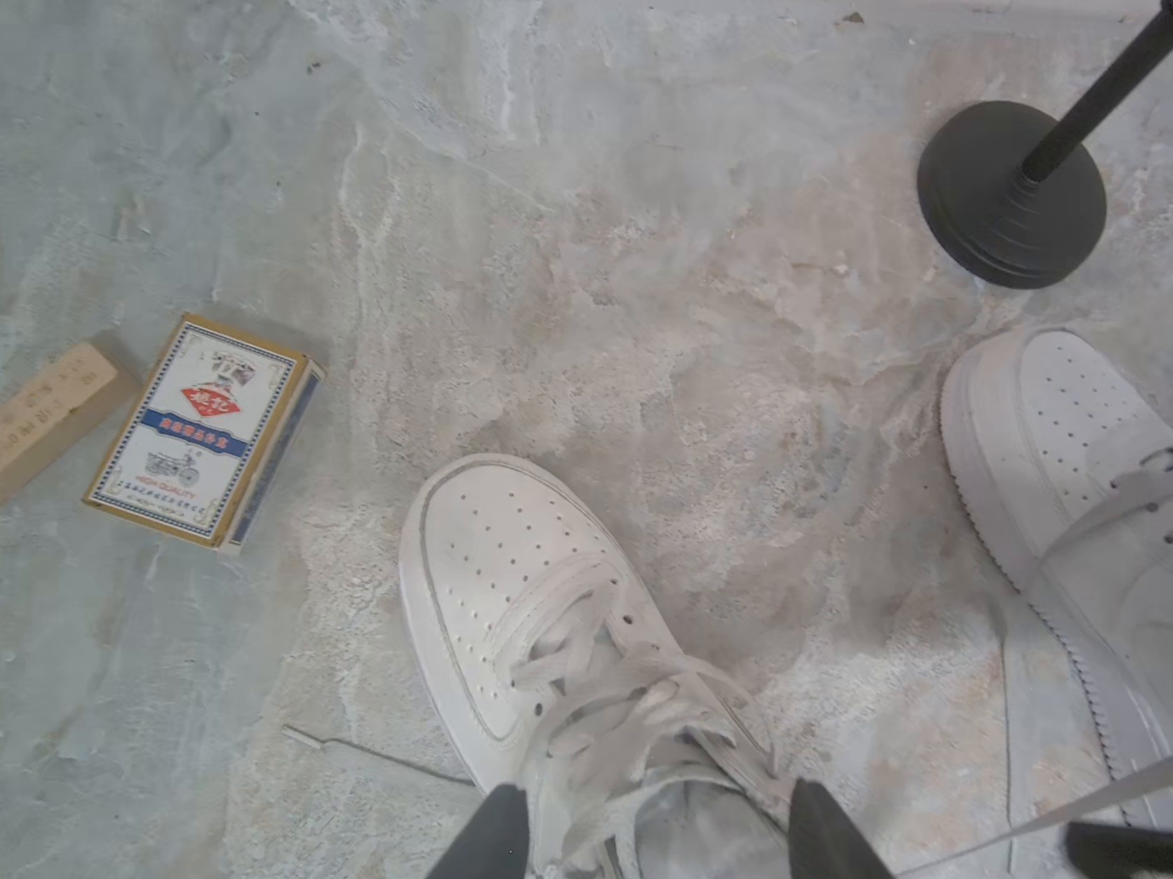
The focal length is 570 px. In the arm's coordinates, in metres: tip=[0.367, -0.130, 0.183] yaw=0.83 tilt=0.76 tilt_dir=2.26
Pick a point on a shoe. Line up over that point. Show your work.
Shoe: at (580, 713)
Going straight down, the gripper lands at: (623, 734)
Gap right in the image ≈ -0.013 m
Gap up in the image ≈ 0.004 m
Image right, in the arm's axes = (cos(yaw), sin(yaw)) = (cos(0.83), sin(0.83)) = (0.675, 0.738)
Image up, in the arm's axes = (-sin(yaw), cos(yaw)) = (-0.738, 0.675)
Move = gap right * image right + gap up * image up = -0.013 * (0.675, 0.738) + 0.004 * (-0.738, 0.675) = (-0.012, -0.007) m
Goal = tip + move = (0.367, -0.130) + (-0.012, -0.007) = (0.355, -0.137) m
Distance to move = sqrt((-0.012)^2 + (-0.007)^2) = 0.014 m
Lined up to begin with (within 0.02 m)? 0.014 < 0.02, so yes
